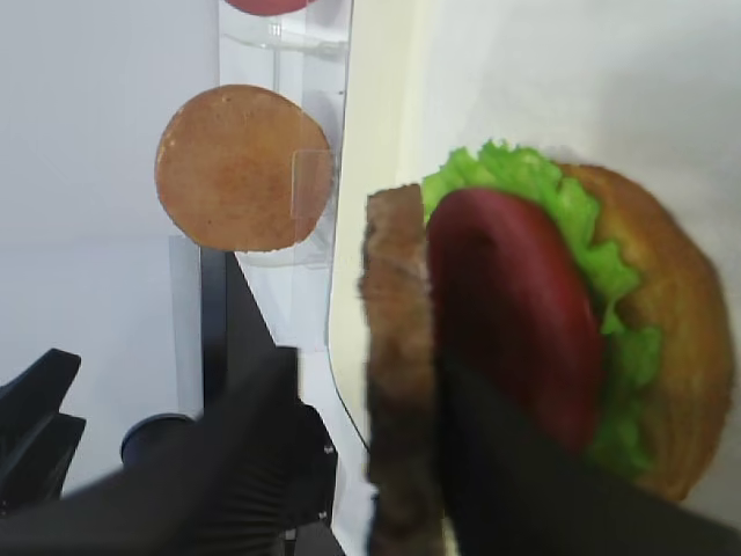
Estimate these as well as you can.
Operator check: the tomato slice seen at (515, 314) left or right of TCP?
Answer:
Right.
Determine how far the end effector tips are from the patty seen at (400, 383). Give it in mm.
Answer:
Around 20 mm.
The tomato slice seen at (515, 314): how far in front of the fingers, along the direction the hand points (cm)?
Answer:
Around 1.6 cm.
